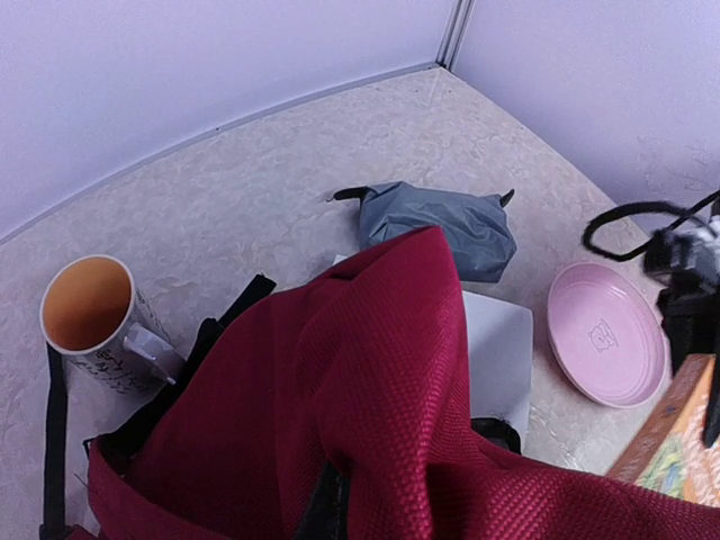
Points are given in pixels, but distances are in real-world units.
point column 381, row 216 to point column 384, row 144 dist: 208 mm.
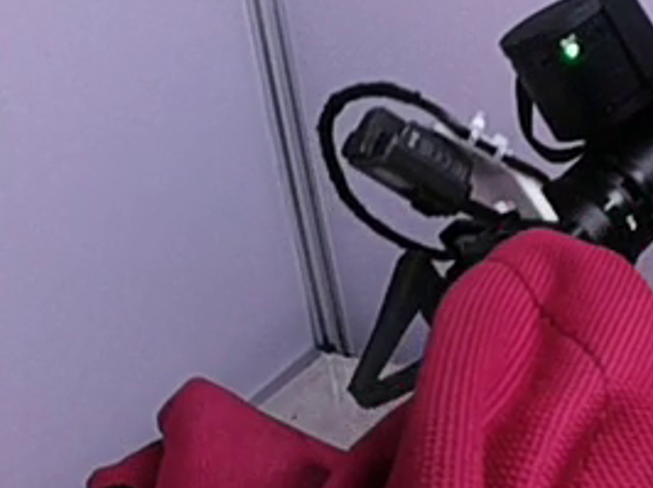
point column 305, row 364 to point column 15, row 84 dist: 512 mm.
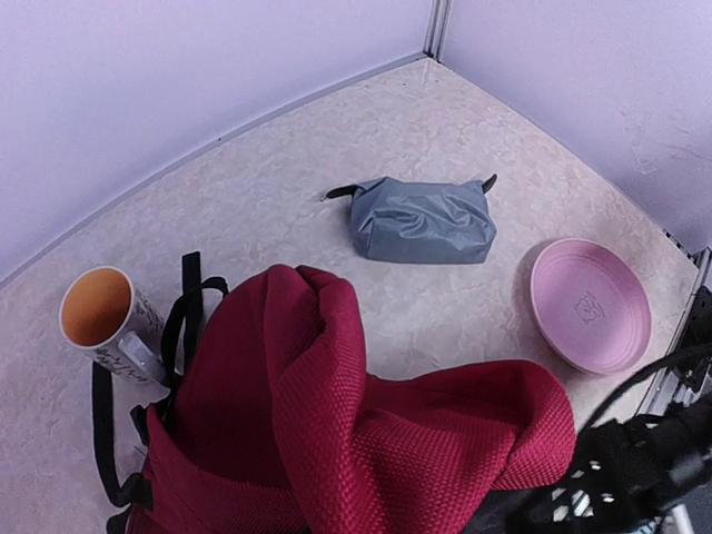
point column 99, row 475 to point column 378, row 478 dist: 400 mm.
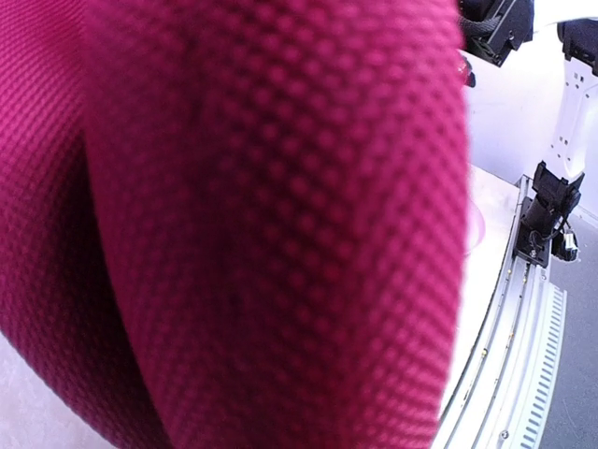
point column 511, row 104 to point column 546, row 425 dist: 646 mm.
